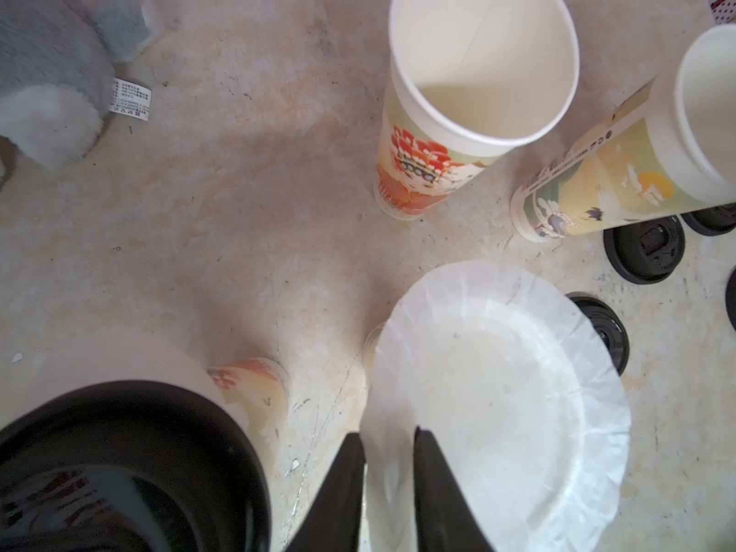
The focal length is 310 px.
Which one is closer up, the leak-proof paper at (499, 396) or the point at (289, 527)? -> the leak-proof paper at (499, 396)
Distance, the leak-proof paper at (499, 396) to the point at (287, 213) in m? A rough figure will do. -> 0.23 m
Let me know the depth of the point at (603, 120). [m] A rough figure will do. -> 0.20 m
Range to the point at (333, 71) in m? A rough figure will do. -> 0.30 m
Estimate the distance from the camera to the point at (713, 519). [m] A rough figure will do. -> 0.30 m
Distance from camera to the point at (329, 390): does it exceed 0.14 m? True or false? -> true
